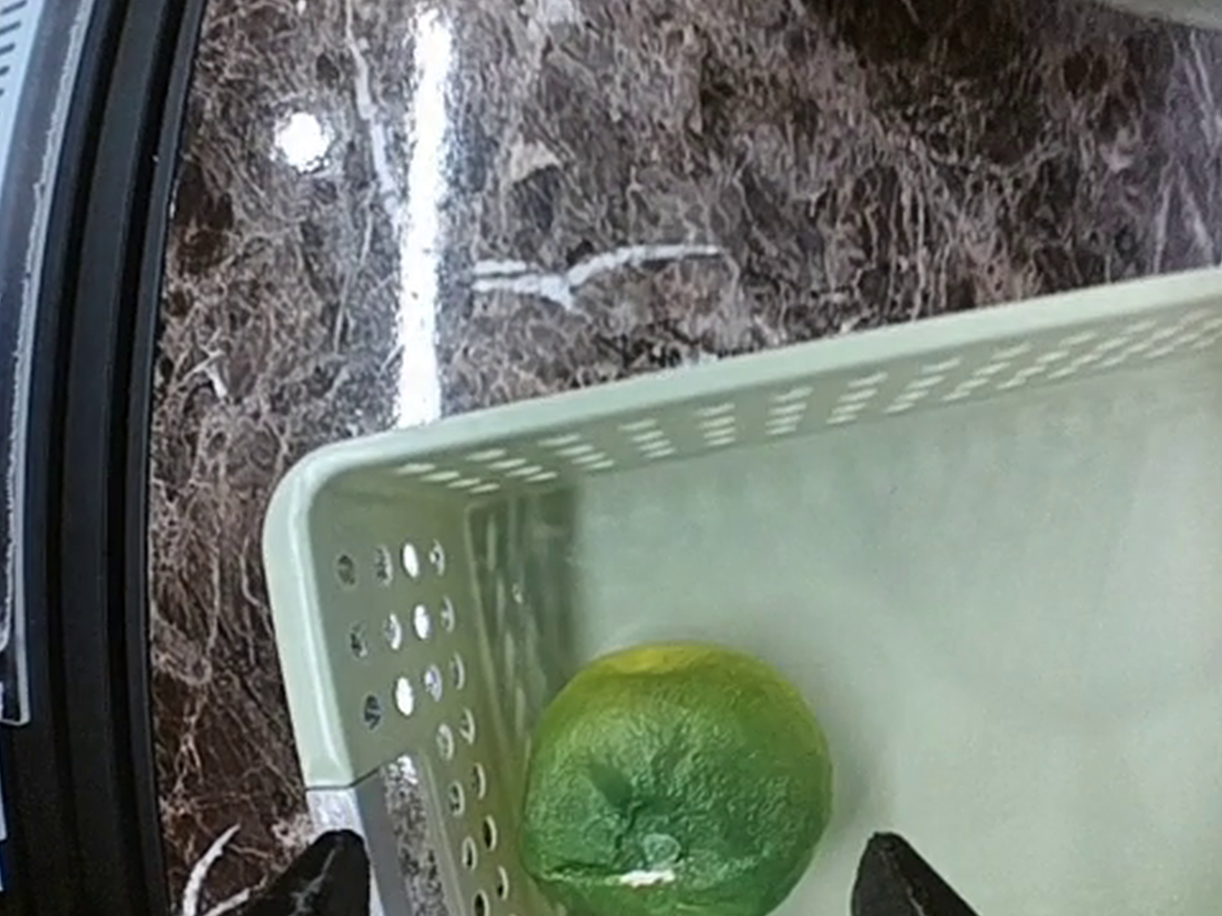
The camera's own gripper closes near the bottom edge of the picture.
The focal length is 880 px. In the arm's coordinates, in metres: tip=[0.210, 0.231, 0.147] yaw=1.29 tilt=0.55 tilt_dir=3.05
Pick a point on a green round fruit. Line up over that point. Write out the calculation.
Green round fruit: at (679, 761)
Going straight down, the gripper lands at: (660, 725)
Error right in the image ≈ 0.004 m
Error up in the image ≈ -0.007 m
Image right, in the arm's axes = (cos(yaw), sin(yaw)) = (cos(1.29), sin(1.29)) = (0.277, 0.961)
Image up, in the arm's axes = (-sin(yaw), cos(yaw)) = (-0.961, 0.277)
Move = error right × image right + error up × image up = 0.004 × (0.277, 0.961) + (-0.007) × (-0.961, 0.277) = (0.008, 0.002) m
New position = tip + move = (0.210, 0.231) + (0.008, 0.002) = (0.218, 0.233) m
Length of the move = √(0.008² + 0.002²) = 0.008 m
Lined up to begin with (within 0.02 m)? 0.008 < 0.02, so yes
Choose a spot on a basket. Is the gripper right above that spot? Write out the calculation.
Basket: at (1088, 562)
Going straight down, the gripper lands at: (660, 725)
Error right in the image ≈ 0.114 m
Error up in the image ≈ 0.028 m
Image right, in the arm's axes = (cos(yaw), sin(yaw)) = (cos(1.29), sin(1.29)) = (0.277, 0.961)
Image up, in the arm's axes = (-sin(yaw), cos(yaw)) = (-0.961, 0.277)
Move = error right × image right + error up × image up = 0.114 × (0.277, 0.961) + 0.028 × (-0.961, 0.277) = (0.005, 0.117) m
New position = tip + move = (0.210, 0.231) + (0.005, 0.117) = (0.215, 0.348) m
Length of the move = √(0.005² + 0.117²) = 0.117 m
Lined up (within 0.02 m)? 0.117 ≥ 0.02, so no
